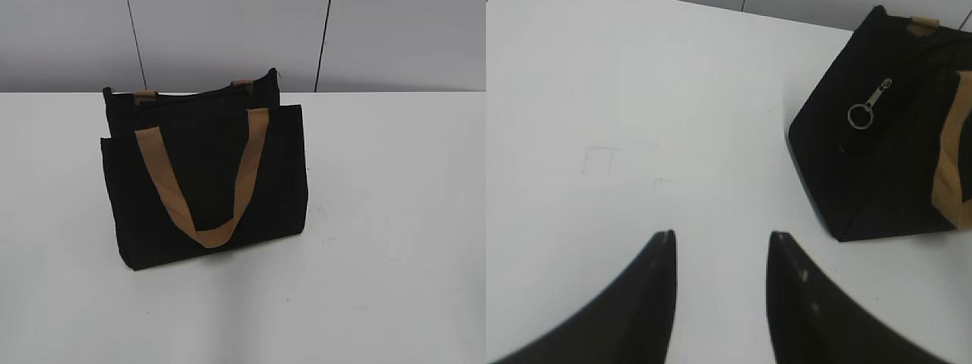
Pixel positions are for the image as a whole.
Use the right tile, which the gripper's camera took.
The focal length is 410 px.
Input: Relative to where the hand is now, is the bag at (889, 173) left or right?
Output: Right, I think.
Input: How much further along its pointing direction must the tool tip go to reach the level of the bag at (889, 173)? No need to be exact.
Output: Approx. 0.24 m.
